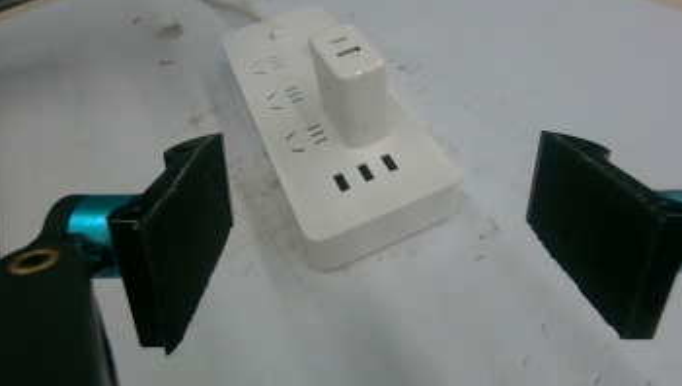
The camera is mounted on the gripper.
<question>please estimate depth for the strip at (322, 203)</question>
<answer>21.3 centimeters</answer>
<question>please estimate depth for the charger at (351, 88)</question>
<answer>20.4 centimeters</answer>
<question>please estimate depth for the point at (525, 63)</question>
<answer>30.7 centimeters</answer>
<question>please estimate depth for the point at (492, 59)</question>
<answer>31.6 centimeters</answer>
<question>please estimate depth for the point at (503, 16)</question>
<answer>35.0 centimeters</answer>
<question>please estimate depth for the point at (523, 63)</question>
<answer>30.8 centimeters</answer>
